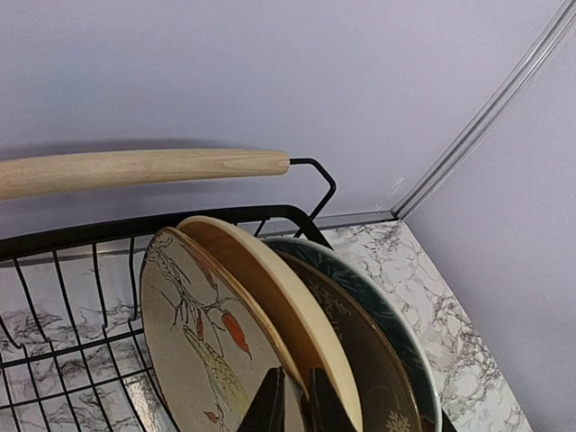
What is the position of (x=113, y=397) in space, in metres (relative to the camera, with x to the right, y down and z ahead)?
(-0.162, 0.157, 0.210)

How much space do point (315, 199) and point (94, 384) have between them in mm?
397

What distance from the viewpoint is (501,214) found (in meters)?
0.537

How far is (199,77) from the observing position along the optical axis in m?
0.234

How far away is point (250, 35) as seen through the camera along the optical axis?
0.735 ft

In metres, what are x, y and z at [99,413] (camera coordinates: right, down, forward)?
(-0.171, 0.168, 0.193)

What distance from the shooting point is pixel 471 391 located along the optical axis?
0.419 metres

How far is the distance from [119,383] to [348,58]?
39.8 cm

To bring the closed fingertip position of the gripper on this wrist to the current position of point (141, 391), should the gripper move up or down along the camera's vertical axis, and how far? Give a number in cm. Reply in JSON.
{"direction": "down", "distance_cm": 10.3}

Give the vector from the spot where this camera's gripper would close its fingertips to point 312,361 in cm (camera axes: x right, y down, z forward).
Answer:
(0.5, -0.6, 0.2)

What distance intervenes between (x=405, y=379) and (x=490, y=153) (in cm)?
60.8

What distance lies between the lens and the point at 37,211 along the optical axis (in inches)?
9.11

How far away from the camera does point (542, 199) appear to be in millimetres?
465

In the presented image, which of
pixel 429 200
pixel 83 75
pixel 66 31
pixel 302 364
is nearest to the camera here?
pixel 302 364

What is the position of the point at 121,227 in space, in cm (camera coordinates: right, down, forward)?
(-10.3, 0.3, 16.3)

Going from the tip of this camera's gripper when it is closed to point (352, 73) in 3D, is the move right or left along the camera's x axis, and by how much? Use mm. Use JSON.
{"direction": "right", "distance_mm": 65}

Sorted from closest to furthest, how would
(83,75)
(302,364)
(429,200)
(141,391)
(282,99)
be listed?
1. (302,364)
2. (83,75)
3. (141,391)
4. (282,99)
5. (429,200)

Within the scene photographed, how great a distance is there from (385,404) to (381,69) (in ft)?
1.123

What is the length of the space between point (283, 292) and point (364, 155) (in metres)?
0.392

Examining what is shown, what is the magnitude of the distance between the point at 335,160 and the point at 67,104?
345 mm

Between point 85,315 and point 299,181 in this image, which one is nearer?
point 85,315

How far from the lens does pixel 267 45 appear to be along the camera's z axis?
24.0cm

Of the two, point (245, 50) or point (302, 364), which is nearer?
point (302, 364)

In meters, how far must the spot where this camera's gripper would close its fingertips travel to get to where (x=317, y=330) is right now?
0.019

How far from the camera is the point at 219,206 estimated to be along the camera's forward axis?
14.93 inches

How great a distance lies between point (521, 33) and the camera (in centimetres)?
37.1
